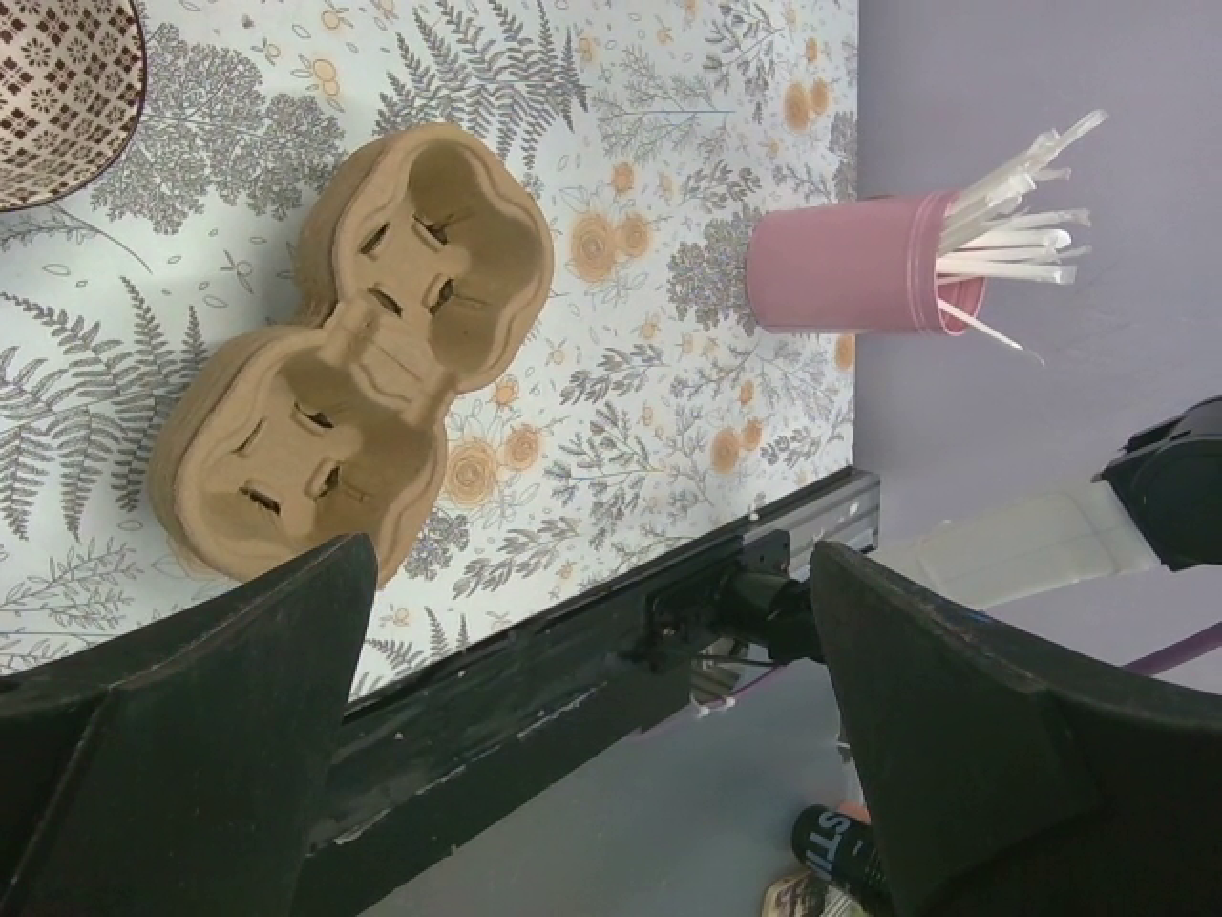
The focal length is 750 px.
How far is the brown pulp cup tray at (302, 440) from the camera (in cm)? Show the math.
Real span ≈ 21.2 cm
Opposite edges: (229, 575), (501, 166)
Span in pixels = √((501 - 229)² + (575 - 166)²) = 491 px
Distance from the camera = focal length × real span / span in pixels = 750 × 21.2 / 491 = 32.4 cm
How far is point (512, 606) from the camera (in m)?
0.490
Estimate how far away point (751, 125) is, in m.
0.602
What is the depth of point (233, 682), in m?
0.093
